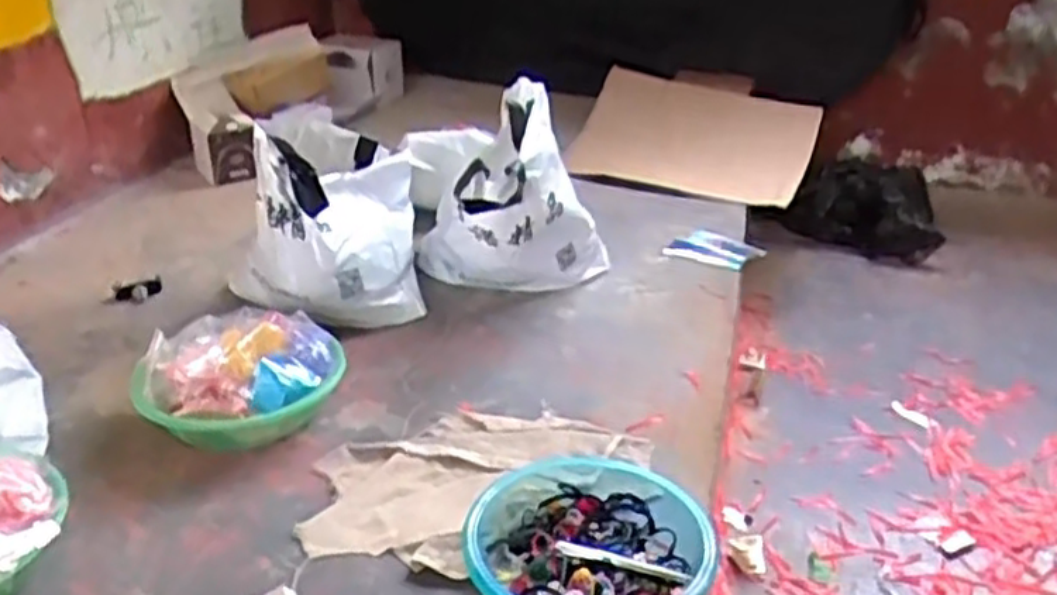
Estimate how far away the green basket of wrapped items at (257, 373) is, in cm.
108.9
